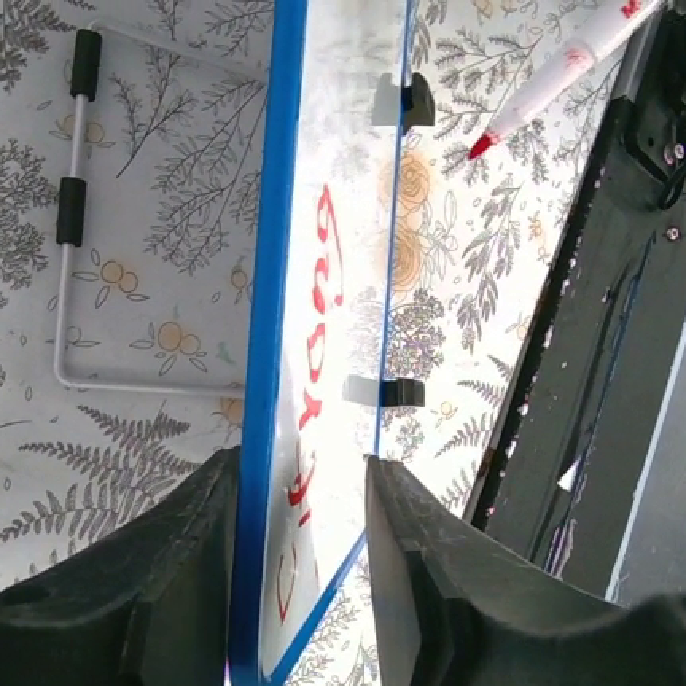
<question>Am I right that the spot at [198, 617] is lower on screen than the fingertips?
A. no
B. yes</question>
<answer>B</answer>
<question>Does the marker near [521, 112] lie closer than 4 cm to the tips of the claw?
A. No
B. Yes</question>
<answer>A</answer>
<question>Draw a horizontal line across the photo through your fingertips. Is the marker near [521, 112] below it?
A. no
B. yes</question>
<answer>A</answer>
